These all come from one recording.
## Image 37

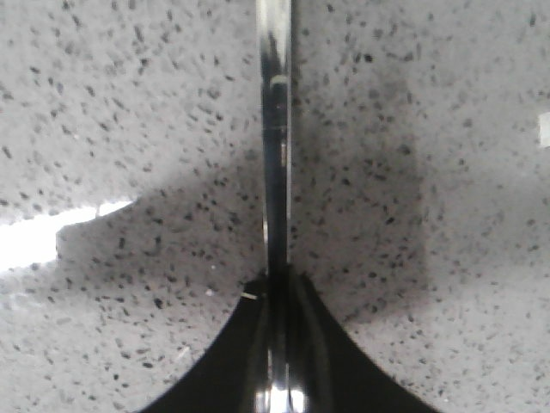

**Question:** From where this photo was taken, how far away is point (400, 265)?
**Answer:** approximately 128 mm

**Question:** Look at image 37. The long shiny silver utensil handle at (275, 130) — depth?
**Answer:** approximately 112 mm

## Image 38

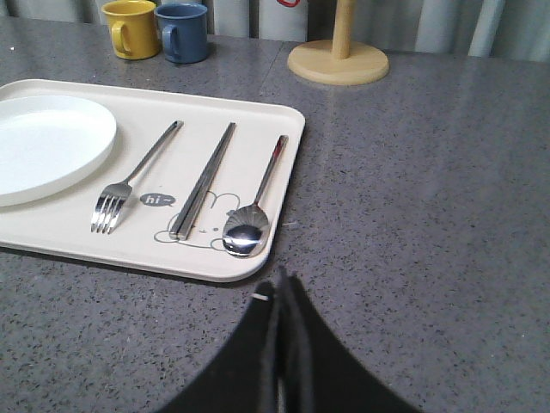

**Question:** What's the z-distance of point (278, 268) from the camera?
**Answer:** approximately 323 mm

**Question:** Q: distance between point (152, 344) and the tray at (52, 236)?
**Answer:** approximately 138 mm

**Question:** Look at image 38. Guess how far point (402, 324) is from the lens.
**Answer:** approximately 286 mm

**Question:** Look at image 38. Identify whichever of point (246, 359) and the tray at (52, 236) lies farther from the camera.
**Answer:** the tray at (52, 236)

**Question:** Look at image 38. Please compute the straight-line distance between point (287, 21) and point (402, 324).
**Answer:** approximately 552 mm

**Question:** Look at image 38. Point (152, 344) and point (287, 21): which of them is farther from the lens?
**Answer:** point (287, 21)

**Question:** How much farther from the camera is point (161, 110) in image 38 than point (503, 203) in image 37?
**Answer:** 380 mm

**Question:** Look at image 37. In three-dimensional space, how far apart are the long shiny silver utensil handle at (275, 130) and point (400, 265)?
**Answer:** approximately 56 mm

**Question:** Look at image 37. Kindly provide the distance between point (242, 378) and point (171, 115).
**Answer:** approximately 67 mm

